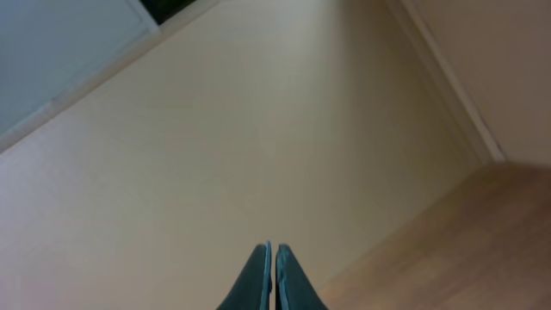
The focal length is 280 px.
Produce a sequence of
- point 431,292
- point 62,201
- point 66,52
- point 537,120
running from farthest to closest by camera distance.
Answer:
point 66,52 > point 62,201 > point 537,120 > point 431,292

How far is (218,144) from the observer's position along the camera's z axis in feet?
2.267

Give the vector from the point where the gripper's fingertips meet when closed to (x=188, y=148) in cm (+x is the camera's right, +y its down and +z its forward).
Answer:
(-20.6, -4.9, 59.2)

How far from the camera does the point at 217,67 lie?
0.680 meters

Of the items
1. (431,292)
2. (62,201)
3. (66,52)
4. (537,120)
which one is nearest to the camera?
(431,292)

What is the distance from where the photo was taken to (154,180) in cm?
68.5

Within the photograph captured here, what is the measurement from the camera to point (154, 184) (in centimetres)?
68.6

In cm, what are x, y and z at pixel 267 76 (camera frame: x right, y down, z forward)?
(-1.3, -19.3, 69.1)

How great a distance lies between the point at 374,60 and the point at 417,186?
0.352 meters

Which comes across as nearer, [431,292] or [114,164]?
[431,292]

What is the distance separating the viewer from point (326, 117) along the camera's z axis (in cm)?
71.0

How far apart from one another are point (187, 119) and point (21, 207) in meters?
0.451

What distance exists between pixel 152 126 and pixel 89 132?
152 millimetres

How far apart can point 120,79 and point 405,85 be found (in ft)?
2.343

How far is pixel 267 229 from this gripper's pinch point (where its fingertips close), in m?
0.645

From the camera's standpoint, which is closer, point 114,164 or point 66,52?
point 114,164

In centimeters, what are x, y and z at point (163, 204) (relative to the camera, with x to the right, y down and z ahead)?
(-27.2, 12.4, 69.1)

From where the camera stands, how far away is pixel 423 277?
58.0cm

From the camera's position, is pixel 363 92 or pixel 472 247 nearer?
pixel 472 247

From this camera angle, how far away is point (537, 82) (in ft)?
1.773

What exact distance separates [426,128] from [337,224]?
1.131ft

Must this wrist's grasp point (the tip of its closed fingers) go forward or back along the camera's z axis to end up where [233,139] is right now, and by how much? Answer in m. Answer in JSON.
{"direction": "forward", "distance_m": 0.599}

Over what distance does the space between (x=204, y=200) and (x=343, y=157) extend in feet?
1.218

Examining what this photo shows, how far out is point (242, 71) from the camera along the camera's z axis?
26.98 inches

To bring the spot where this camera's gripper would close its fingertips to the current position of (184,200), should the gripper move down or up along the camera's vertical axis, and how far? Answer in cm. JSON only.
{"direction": "down", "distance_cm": 7.9}

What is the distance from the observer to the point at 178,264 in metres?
0.707

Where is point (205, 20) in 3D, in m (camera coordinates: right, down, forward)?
(-0.163, -0.325, 0.672)
